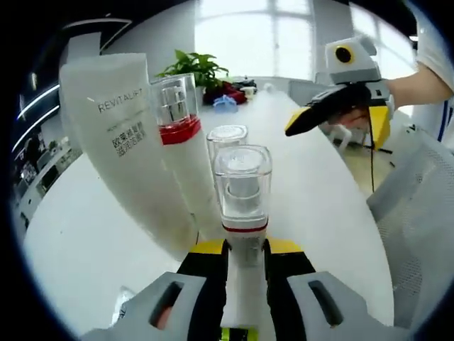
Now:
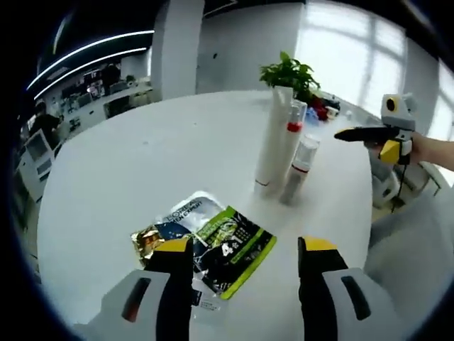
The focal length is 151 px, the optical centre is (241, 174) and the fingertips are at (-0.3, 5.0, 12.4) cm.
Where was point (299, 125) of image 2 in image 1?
[192, 123]
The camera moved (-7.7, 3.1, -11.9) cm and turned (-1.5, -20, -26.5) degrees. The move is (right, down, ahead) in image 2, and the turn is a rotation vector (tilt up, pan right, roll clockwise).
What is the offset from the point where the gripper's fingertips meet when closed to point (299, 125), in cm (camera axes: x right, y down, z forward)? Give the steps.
Match in image 1: (192, 123)
Lens distortion: too large to triangulate
Depth ≈ 22.8 cm
Right of the camera ≈ 9.6 cm
Down from the camera ≈ -8.2 cm
From the fingertips = (right, down, depth) - fingertips = (9.6, -8.2, 22.8) - (-0.3, 5.0, 12.4) = (9.9, -13.2, 10.4) cm
Is that point where the fingertips would close? no
